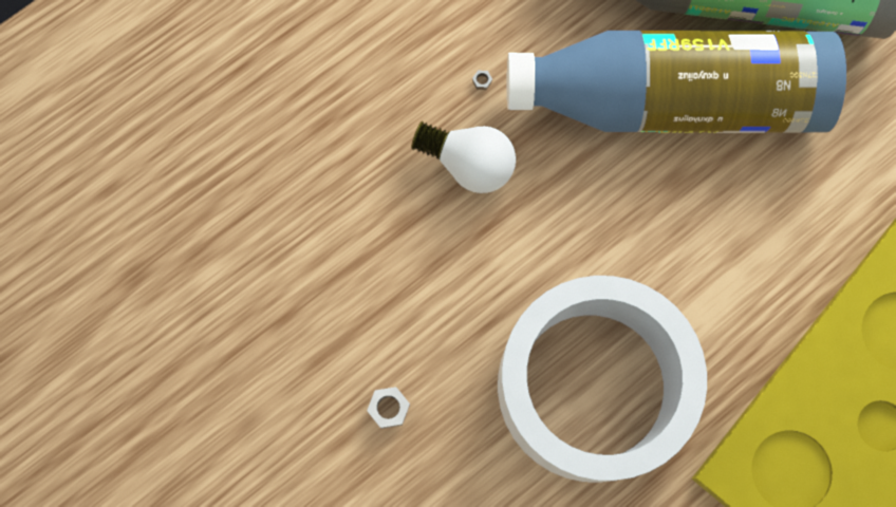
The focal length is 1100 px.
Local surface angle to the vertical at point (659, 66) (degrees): 86
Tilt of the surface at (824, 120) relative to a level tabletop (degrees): 71
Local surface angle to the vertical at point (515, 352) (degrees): 90
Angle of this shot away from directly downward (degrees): 13
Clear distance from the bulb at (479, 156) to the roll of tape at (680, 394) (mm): 65
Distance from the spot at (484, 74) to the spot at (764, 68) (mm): 151
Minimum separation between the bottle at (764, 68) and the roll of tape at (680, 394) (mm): 84
